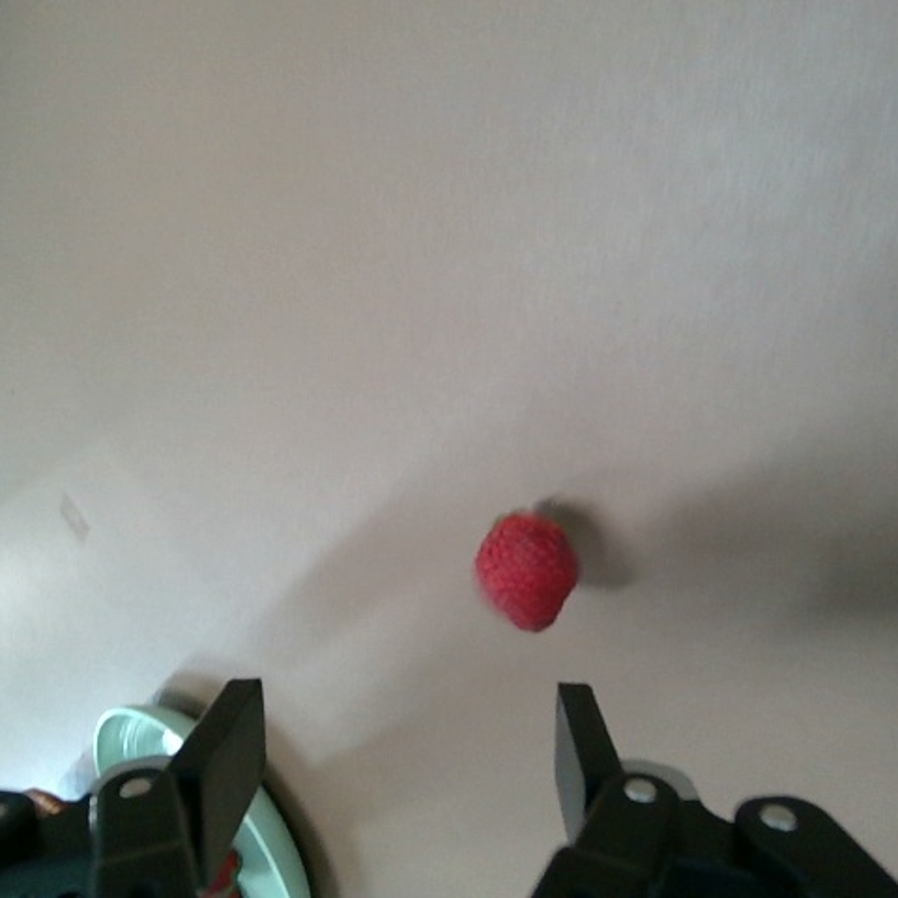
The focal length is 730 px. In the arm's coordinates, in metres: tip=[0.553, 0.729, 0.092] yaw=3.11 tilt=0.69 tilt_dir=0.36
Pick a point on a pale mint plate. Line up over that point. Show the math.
Pale mint plate: at (139, 730)
Spot straight below the gripper: (576, 573)
Error right in the picture ≈ -0.299 m
Error up in the picture ≈ -0.217 m
Picture right, in the arm's axes = (cos(yaw), sin(yaw)) = (cos(3.11), sin(3.11)) = (-1.000, 0.032)
Picture up, in the arm's axes = (-sin(yaw), cos(yaw)) = (-0.032, -1.000)
Move = error right · picture right + error up · picture up = -0.299 · (-1.000, 0.032) + (-0.217) · (-0.032, -1.000) = (0.306, 0.207) m
New position = tip + move = (0.553, 0.729) + (0.306, 0.207) = (0.859, 0.936) m
Distance to move = √(0.306² + 0.207²) = 0.369 m
Already lined up (within 0.02 m)? 0.369 ≥ 0.02, so no
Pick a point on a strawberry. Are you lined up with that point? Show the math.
Strawberry: at (524, 565)
Spot straight below the gripper: (576, 573)
Error right in the picture ≈ -0.012 m
Error up in the picture ≈ 0.004 m
Picture right, in the arm's axes = (cos(yaw), sin(yaw)) = (cos(3.11), sin(3.11)) = (-1.000, 0.032)
Picture up, in the arm's axes = (-sin(yaw), cos(yaw)) = (-0.032, -1.000)
Move = error right · picture right + error up · picture up = -0.012 · (-1.000, 0.032) + 0.004 · (-0.032, -1.000) = (0.012, -0.004) m
New position = tip + move = (0.553, 0.729) + (0.012, -0.004) = (0.565, 0.725) m
Distance to move = √(0.012² + (-0.004)²) = 0.013 m
Lined up (within 0.02 m)? 0.013 < 0.02, so yes
